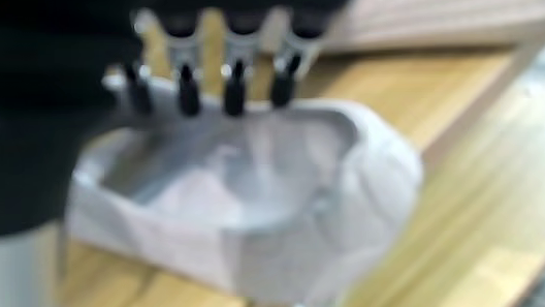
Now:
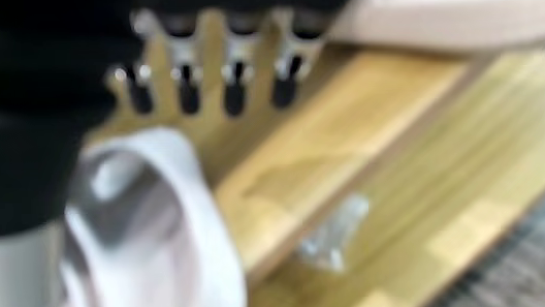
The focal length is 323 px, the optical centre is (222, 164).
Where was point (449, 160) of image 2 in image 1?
[450, 203]
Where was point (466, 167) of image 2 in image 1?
[470, 211]
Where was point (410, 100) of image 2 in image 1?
[434, 101]
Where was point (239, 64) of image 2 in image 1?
on the gripper
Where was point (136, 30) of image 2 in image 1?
on the gripper
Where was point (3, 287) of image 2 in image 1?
on the gripper
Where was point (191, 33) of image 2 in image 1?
on the gripper
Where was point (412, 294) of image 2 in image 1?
out of view
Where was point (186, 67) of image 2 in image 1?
on the gripper
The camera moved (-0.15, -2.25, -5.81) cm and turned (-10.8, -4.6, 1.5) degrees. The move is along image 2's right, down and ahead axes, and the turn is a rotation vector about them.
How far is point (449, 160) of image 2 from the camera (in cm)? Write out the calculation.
Match in image 1: (450, 203)
Lens distortion: small
Without the rotation = (450, 203) rotated by (10.8, 4.6, -1.5) degrees = (491, 136)
Parallax in x = 491 - 449 = 42 px
Pixels from centre = 491 - 222 = 269 px
Depth = (focal length · move right - pixels from centre · move ahead) / parallax = (323 · (-0.15) - 269 · (-5.81)) / 42 = (-48.45 - (-1562.89)) / 42 = 1514.44 / 42 = 36.1 cm
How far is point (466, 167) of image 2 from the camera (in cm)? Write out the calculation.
Match in image 1: (470, 211)
Lens distortion: small
Without the rotation = (470, 211) rotated by (10.8, 4.6, -1.5) degrees = (512, 144)
Parallax in x = 512 - 466 = 46 px
Pixels from centre = 512 - 222 = 290 px
Depth = (focal length · move right - pixels from centre · move ahead) / parallax = (323 · (-0.15) - 290 · (-5.81)) / 46 = (-48.45 - (-1684.9)) / 46 = 1636.45 / 46 = 35.6 cm
